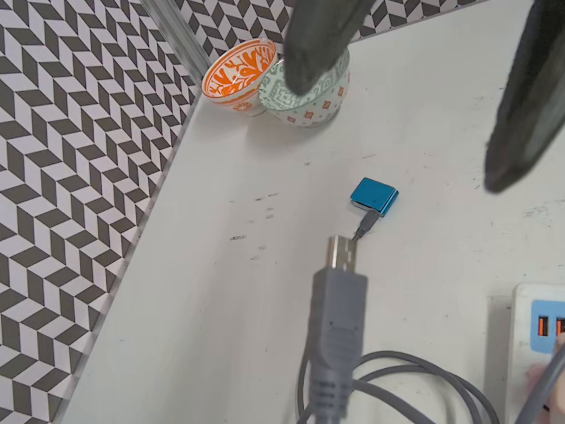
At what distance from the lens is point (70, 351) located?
457 millimetres

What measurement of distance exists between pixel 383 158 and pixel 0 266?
398mm

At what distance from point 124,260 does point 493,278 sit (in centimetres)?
43.9

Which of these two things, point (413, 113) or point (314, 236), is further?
point (413, 113)

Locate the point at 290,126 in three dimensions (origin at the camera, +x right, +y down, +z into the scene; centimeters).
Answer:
(1.5, -9.8, 51.7)

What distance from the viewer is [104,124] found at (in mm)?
545

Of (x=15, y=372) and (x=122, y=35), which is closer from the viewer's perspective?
(x=15, y=372)

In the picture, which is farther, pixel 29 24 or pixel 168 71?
pixel 168 71

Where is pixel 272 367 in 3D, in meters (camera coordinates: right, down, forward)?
(-0.007, 0.127, 0.340)

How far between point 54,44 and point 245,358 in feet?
1.338

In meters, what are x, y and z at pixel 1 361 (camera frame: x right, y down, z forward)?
(-0.270, 0.137, 0.398)

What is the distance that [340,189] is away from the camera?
0.424 meters

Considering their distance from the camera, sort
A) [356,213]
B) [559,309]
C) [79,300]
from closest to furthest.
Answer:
1. [559,309]
2. [356,213]
3. [79,300]

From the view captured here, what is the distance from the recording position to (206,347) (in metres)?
0.385

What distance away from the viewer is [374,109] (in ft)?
1.550

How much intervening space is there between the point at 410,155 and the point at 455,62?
0.133 meters

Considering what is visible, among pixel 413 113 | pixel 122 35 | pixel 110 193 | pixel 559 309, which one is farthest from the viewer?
pixel 122 35

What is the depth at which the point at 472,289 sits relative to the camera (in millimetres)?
301

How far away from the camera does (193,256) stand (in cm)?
46.9

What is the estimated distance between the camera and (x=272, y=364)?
342 mm

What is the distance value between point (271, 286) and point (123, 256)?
24.5 centimetres

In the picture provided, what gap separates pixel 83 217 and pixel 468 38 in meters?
0.495

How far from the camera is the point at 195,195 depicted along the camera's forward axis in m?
0.535
